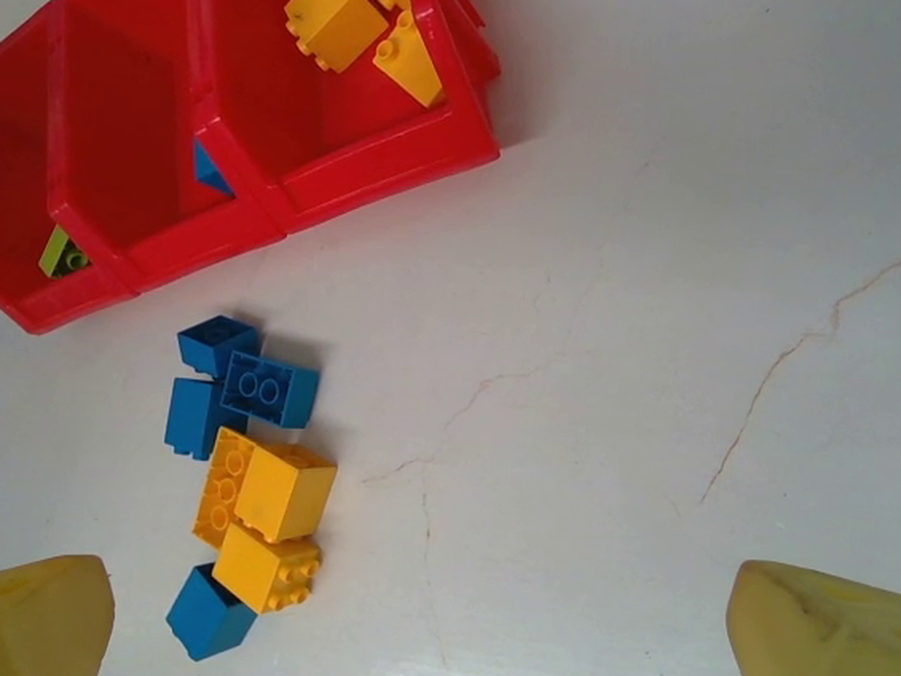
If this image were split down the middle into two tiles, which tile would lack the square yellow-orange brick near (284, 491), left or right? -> Right.
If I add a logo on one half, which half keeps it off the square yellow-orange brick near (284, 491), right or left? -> Right.
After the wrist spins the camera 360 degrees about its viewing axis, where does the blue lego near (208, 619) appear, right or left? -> Left.
